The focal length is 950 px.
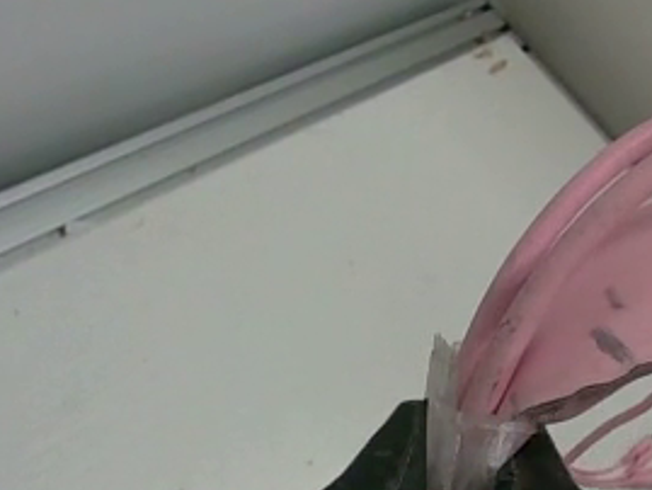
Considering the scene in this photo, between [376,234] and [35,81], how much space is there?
259 mm

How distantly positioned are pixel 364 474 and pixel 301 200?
0.63 meters

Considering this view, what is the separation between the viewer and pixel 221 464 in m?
0.60

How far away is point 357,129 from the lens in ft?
2.62

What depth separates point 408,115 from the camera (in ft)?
2.71

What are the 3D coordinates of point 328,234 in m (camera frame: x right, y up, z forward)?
(0.004, 0.008, 0.727)

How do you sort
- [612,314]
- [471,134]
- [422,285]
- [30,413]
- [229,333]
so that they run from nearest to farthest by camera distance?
[612,314] < [30,413] < [229,333] < [422,285] < [471,134]

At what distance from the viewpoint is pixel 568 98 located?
914 mm

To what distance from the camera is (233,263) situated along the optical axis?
0.69 metres

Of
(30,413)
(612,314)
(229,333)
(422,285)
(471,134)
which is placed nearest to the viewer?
(612,314)

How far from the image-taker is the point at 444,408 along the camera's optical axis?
0.12 metres

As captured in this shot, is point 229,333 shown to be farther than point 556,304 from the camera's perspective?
Yes

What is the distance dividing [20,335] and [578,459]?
1.295 ft

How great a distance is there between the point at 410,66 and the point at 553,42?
0.587 feet

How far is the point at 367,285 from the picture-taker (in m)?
0.71

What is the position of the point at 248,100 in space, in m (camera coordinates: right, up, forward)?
(-0.060, 0.117, 0.802)

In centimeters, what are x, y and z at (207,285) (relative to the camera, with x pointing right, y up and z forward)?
(-7.9, -2.8, 67.1)

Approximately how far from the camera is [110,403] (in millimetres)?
602

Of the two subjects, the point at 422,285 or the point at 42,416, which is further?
the point at 422,285

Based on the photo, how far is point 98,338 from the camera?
2.049 ft

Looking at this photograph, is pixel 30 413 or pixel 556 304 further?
pixel 30 413

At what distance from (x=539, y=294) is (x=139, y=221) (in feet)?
1.88

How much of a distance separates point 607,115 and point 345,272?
390mm
